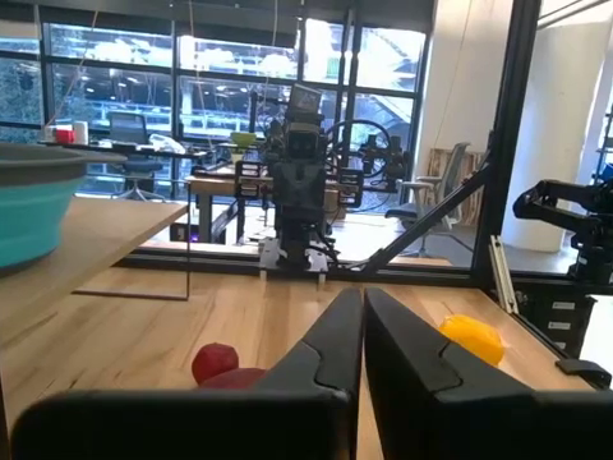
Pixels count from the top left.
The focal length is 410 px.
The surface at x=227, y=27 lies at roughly 4003 millimeters from the camera.
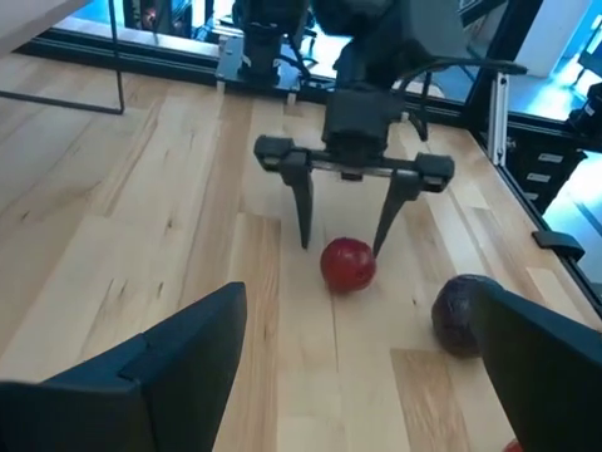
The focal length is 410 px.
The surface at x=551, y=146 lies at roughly 701 millimeters from the camera.
